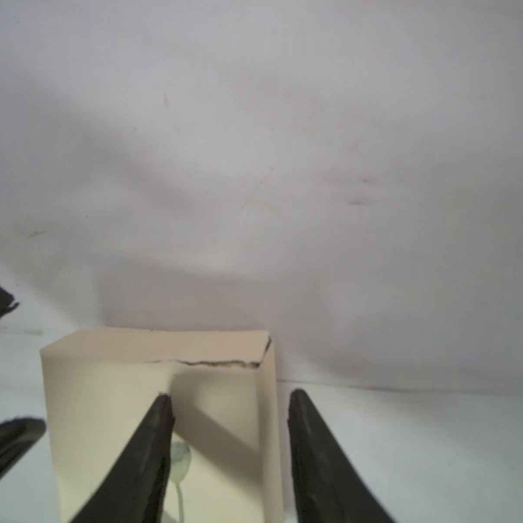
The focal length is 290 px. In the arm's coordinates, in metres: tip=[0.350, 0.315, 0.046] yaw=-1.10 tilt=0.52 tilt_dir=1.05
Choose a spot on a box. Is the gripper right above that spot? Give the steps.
Box: pixel (110, 410)
Where the gripper would land: (228, 417)
Error right in the picture ≈ -0.042 m
Error up in the picture ≈ -0.002 m
Picture right, in the arm's axes = (cos(yaw), sin(yaw)) = (cos(-1.10), sin(-1.10)) = (0.454, -0.891)
Picture up, in the arm's axes = (-sin(yaw), cos(yaw)) = (0.891, 0.454)
Move = error right × picture right + error up × picture up = -0.042 × (0.454, -0.891) + (-0.002) × (0.891, 0.454) = (-0.021, 0.037) m
New position = tip + move = (0.350, 0.315) + (-0.021, 0.037) = (0.329, 0.352) m
Length of the move = √((-0.021)² + 0.037²) = 0.043 m
Lined up (within 0.02 m)? 0.043 ≥ 0.02, so no
